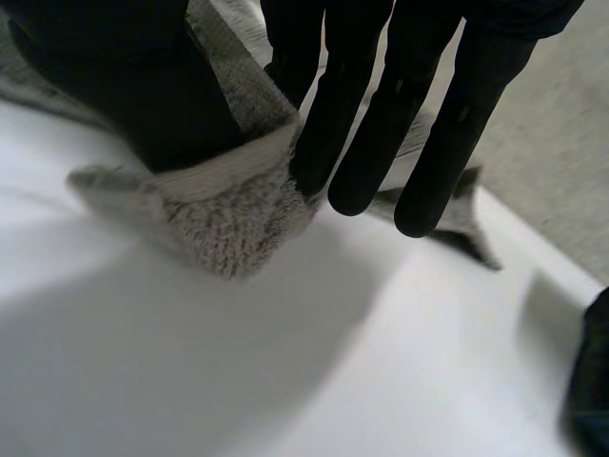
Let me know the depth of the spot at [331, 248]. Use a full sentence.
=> The spot at [331, 248] lies at roughly 170 mm from the camera.
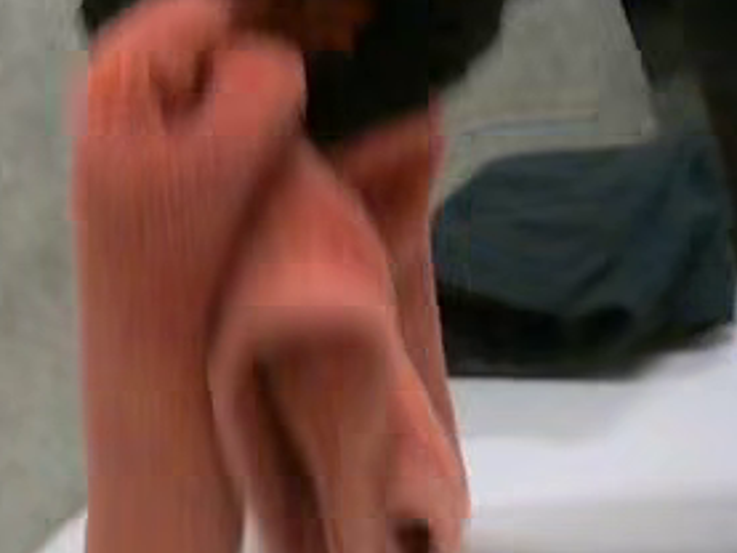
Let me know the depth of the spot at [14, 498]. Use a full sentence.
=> The spot at [14, 498] lies at roughly 705 mm from the camera.
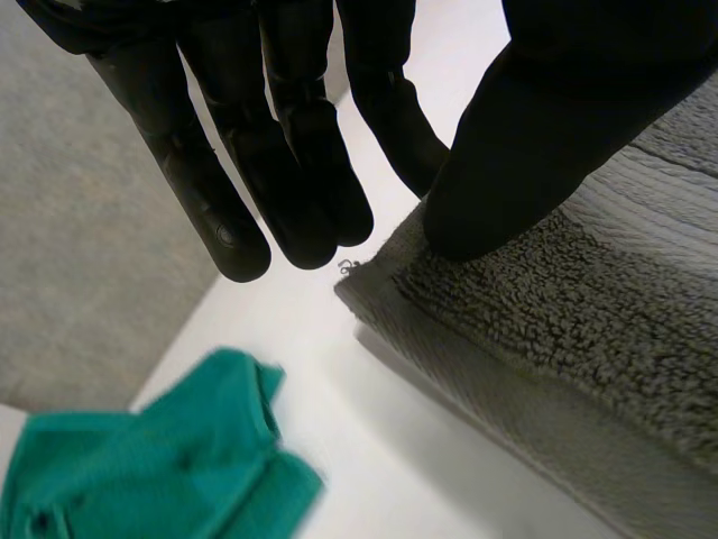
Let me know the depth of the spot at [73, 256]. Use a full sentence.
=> The spot at [73, 256] lies at roughly 572 mm from the camera.
